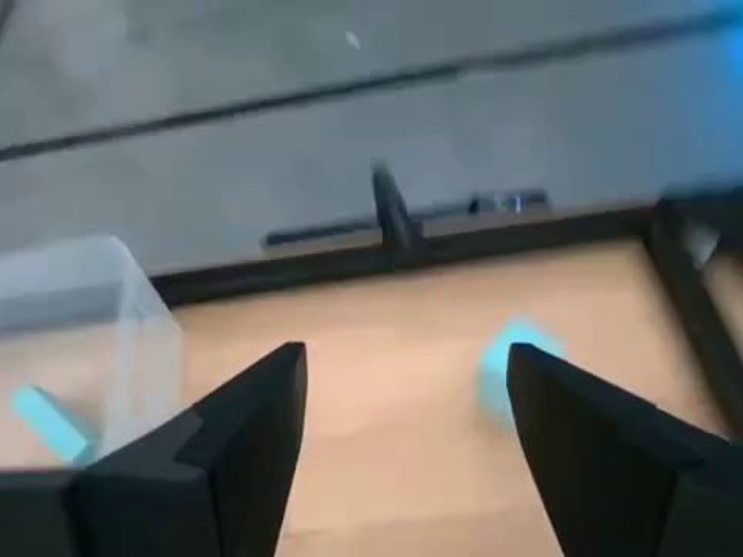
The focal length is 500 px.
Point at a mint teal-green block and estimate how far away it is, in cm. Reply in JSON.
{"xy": [58, 427], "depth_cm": 30.7}
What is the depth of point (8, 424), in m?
0.33
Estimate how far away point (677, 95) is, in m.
1.58
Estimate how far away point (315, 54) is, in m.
1.92
